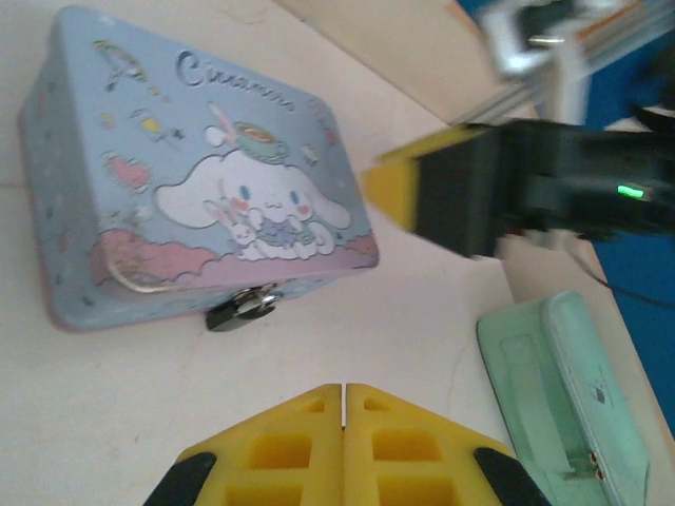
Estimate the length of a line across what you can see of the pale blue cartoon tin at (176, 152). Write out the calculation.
Physical size ≈ 18.2 cm
Edge pixels: (28, 176), (337, 128)
Apparent size = √((337 − 28)² + (176 − 128)²) = 313 px
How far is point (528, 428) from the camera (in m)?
0.457
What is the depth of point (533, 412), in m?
0.456
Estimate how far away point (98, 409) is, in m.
0.190
